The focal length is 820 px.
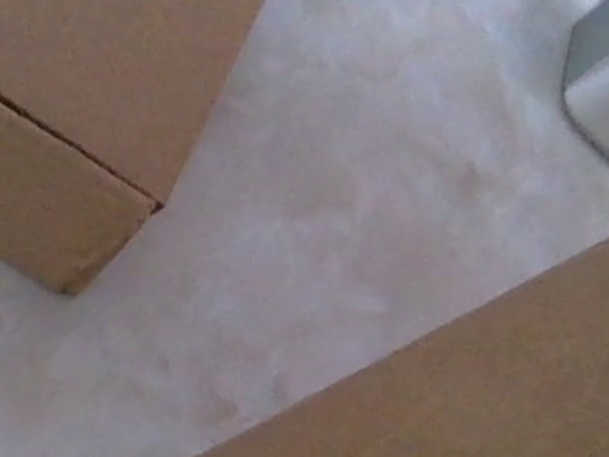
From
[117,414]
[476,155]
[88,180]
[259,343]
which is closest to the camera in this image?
[88,180]

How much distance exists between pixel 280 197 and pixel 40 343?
95 millimetres

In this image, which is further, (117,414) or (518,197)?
(518,197)

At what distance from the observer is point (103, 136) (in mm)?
156

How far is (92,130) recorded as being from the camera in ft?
0.508

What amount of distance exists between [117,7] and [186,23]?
1.7cm

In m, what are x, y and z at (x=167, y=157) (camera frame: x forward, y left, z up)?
(0.163, 0.027, 0.014)

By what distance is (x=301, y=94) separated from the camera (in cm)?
27.9

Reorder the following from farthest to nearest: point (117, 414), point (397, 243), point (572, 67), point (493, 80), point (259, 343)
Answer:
1. point (572, 67)
2. point (493, 80)
3. point (397, 243)
4. point (259, 343)
5. point (117, 414)

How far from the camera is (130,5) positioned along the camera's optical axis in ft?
0.566

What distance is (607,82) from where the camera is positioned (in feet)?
1.205

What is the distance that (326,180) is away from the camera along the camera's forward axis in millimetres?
269

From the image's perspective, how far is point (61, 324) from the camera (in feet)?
0.622

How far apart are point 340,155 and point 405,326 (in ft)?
0.195

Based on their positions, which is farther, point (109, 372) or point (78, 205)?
point (109, 372)

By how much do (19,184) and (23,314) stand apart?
0.041 m

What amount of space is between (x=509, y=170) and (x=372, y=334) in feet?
0.379

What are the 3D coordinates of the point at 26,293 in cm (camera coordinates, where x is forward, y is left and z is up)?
(18.7, 6.6, -1.5)

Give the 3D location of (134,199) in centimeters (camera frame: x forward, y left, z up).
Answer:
(15.5, 3.2, 0.6)

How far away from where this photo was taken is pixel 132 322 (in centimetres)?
20.2

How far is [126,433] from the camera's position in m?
0.189

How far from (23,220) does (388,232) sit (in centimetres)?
14.0

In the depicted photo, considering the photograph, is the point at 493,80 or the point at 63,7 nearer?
the point at 63,7
